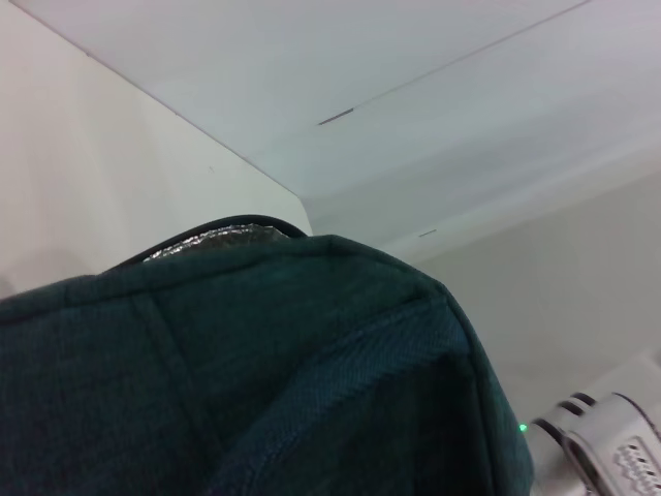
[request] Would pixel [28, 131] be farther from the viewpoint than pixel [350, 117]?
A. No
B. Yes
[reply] A
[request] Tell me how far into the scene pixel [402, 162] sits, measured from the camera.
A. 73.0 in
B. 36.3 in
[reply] B
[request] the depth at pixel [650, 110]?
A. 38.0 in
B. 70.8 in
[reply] A
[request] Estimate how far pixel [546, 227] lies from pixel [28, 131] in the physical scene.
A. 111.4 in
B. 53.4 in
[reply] B
